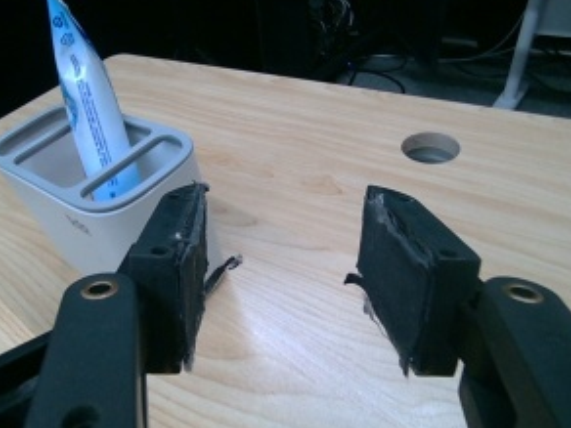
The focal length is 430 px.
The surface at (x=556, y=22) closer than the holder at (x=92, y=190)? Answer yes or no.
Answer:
No.
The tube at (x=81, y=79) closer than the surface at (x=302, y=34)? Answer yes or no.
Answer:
Yes.
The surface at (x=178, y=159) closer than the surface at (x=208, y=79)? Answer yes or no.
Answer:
Yes.
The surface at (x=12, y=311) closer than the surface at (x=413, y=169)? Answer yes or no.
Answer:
Yes.
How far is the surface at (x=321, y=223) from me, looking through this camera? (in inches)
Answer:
13 in.
